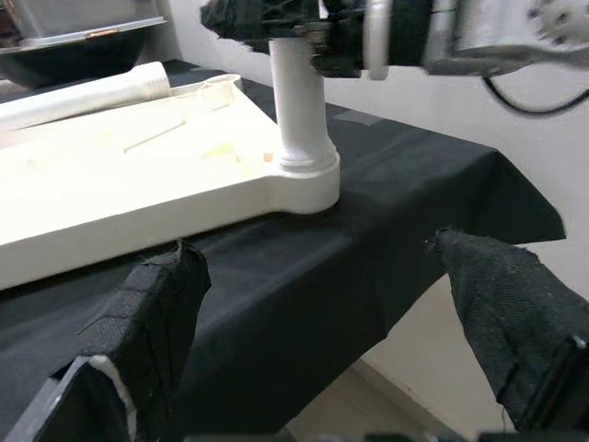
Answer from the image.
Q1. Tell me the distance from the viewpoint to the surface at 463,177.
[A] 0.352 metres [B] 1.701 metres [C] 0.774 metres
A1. [A] 0.352 metres

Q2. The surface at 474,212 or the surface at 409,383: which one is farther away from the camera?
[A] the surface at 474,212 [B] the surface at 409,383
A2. [B] the surface at 409,383

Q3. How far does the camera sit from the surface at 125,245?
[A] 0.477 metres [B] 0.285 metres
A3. [B] 0.285 metres

